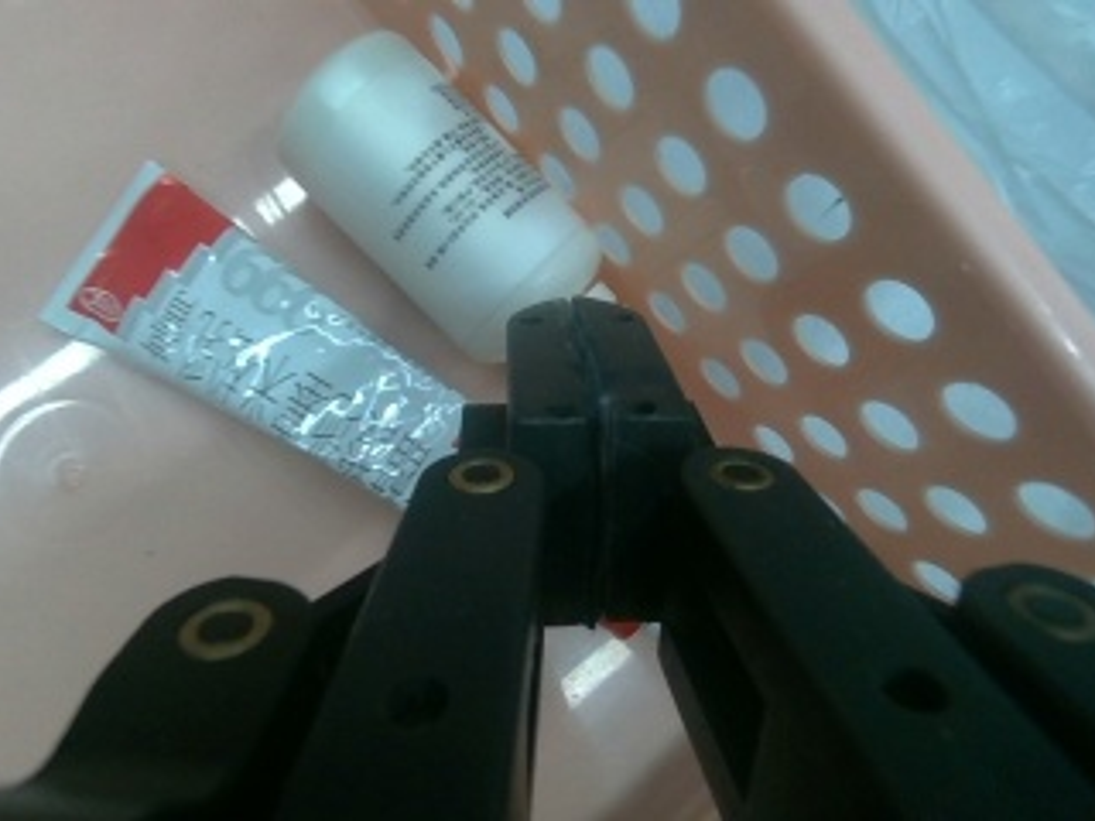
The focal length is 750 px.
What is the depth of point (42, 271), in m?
0.132
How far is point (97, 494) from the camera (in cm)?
13.1
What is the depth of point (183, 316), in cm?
12.7
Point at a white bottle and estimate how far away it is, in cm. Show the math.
Location: (439, 189)
Edges: (316, 74), (536, 299)
Apparent span = sqrt((536 - 316)^2 + (299 - 74)^2) = 315 px
Real span ≈ 4.9 cm
Depth = focal length * real span / apparent span = 750 * 4.9 / 315 = 11.7 cm
